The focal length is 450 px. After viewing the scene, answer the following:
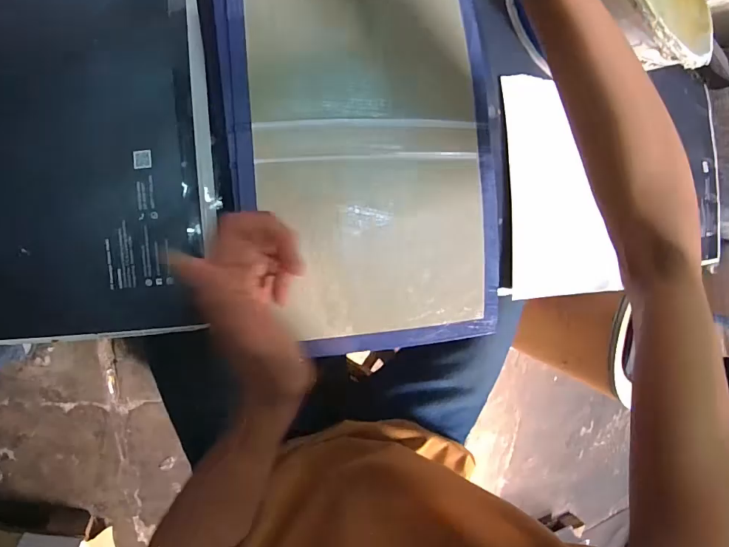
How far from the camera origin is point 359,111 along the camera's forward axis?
1.051 ft

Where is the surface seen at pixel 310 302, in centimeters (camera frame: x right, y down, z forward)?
(-3.9, 2.1, 32.5)

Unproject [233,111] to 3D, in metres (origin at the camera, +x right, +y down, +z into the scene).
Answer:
(-0.089, -0.117, 0.299)

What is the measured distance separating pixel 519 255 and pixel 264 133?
308mm

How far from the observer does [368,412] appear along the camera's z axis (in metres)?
0.549

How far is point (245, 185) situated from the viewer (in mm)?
306

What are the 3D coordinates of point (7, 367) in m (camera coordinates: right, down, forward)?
(-1.038, 0.289, 1.013)

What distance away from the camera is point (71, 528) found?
1.152m

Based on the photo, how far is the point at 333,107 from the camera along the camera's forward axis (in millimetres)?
314

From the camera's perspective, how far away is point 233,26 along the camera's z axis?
288 mm

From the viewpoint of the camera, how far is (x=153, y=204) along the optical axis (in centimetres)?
36.4

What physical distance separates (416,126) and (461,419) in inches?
15.13

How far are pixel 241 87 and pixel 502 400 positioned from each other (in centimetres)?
155.0

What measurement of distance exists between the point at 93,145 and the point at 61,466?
4.229ft

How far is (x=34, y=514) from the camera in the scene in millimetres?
1103

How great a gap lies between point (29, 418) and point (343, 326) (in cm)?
130.3

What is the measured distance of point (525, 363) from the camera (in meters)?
1.590

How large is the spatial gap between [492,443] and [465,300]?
1.449m
